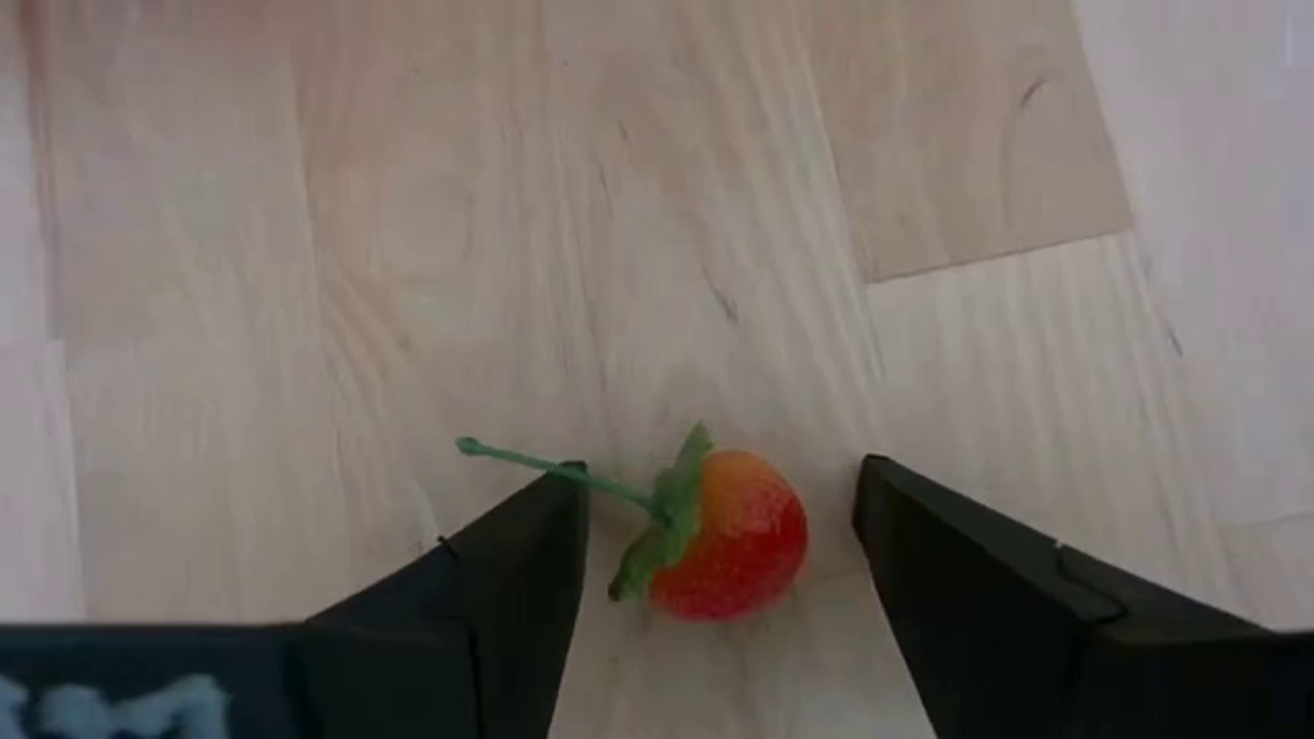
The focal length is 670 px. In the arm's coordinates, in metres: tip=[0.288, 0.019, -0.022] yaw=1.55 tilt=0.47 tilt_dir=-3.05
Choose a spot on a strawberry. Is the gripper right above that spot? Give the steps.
Strawberry: pixel (713, 557)
Spot straight below the gripper: (724, 485)
Error right in the picture ≈ -0.002 m
Error up in the picture ≈ -0.009 m
Picture right, in the arm's axes = (cos(yaw), sin(yaw)) = (cos(1.55), sin(1.55)) = (0.021, 1.000)
Picture up, in the arm's axes = (-sin(yaw), cos(yaw)) = (-1.000, 0.021)
Move = error right · picture right + error up · picture up = -0.002 · (0.021, 1.000) + (-0.009) · (-1.000, 0.021) = (0.009, -0.002) m
New position = tip + move = (0.288, 0.019) + (0.009, -0.002) = (0.297, 0.017) m
Length of the move = √(0.009² + (-0.002)²) = 0.009 m
Lined up (within 0.02 m)? 0.009 < 0.02, so yes
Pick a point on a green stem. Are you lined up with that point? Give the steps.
Green stem: pixel (473, 448)
Spot straight below the gripper: (724, 485)
Error right in the picture ≈ -0.040 m
Error up in the picture ≈ 0.006 m
Picture right, in the arm's axes = (cos(yaw), sin(yaw)) = (cos(1.55), sin(1.55)) = (0.021, 1.000)
Picture up, in the arm's axes = (-sin(yaw), cos(yaw)) = (-1.000, 0.021)
Move = error right · picture right + error up · picture up = -0.040 · (0.021, 1.000) + 0.006 · (-1.000, 0.021) = (-0.007, -0.040) m
New position = tip + move = (0.288, 0.019) + (-0.007, -0.040) = (0.281, -0.021) m
Length of the move = √((-0.007)² + (-0.040)²) = 0.041 m
Lined up (within 0.02 m)? 0.041 ≥ 0.02, so no
